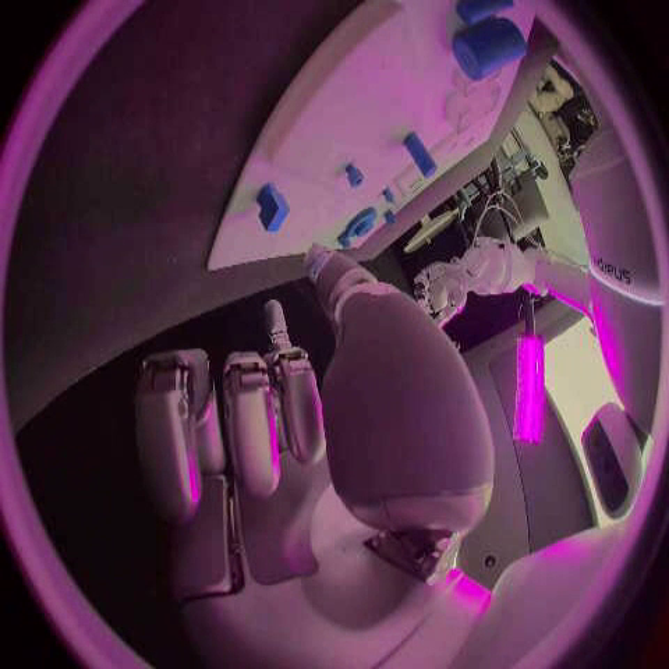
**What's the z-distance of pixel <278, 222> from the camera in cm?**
Roughly 12.9 cm

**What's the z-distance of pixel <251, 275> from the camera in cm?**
Roughly 25.5 cm

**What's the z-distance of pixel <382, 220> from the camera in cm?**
Roughly 39.0 cm

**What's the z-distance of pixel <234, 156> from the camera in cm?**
Roughly 9.2 cm

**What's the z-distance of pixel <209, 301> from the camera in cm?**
Roughly 22.6 cm

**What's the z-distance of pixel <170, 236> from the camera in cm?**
Roughly 10.3 cm

